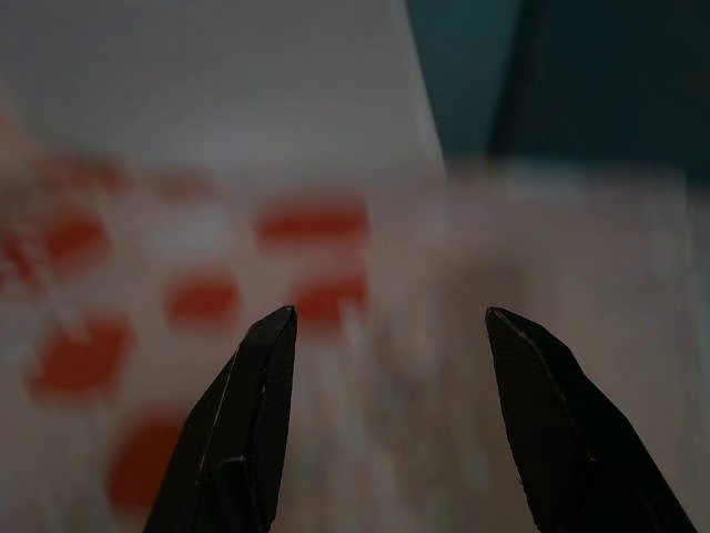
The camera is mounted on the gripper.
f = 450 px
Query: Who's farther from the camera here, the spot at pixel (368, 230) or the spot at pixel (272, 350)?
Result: The spot at pixel (368, 230).
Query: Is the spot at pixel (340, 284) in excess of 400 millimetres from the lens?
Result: Nope.
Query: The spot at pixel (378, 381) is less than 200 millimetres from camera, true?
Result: Nope.
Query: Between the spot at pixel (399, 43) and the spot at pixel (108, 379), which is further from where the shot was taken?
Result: The spot at pixel (399, 43).
